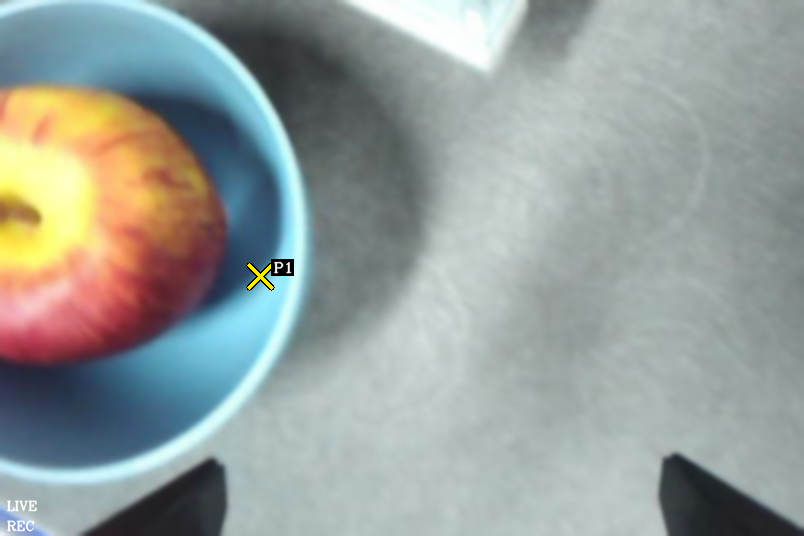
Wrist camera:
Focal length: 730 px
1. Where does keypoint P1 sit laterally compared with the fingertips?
Left 5.8 cm
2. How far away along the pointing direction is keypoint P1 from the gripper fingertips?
~11.3 cm
